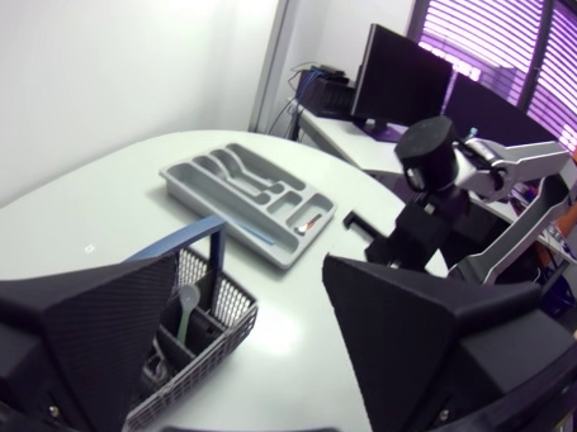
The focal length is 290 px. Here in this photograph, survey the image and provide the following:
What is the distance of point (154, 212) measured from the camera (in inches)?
22.44

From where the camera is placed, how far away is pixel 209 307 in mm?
406

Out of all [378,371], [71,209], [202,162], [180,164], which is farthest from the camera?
[202,162]

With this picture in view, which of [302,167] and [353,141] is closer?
[302,167]

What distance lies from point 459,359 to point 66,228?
622mm

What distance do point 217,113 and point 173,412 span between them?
1118 millimetres

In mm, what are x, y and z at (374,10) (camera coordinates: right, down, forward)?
(705, -1490, 1674)

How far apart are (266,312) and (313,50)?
2.03 metres

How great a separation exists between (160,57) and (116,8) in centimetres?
23.8

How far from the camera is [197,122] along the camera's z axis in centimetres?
104.3

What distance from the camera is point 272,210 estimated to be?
64.9 centimetres

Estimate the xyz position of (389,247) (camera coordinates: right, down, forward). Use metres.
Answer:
(0.108, 0.035, 0.291)

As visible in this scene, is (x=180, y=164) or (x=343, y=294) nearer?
(x=343, y=294)

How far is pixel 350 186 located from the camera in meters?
0.90

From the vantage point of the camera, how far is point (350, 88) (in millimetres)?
1362

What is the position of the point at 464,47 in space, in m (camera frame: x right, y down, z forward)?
(1.430, -1.234, 1.636)

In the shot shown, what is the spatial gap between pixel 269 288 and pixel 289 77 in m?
1.37

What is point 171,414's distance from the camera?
11.28 inches

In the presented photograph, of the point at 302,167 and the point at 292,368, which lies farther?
the point at 302,167

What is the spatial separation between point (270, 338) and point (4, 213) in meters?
0.62

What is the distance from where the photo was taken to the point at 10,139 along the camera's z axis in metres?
0.38

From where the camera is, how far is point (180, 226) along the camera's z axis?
56.2cm

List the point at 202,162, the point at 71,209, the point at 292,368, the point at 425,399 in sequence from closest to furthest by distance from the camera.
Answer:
the point at 425,399, the point at 292,368, the point at 71,209, the point at 202,162
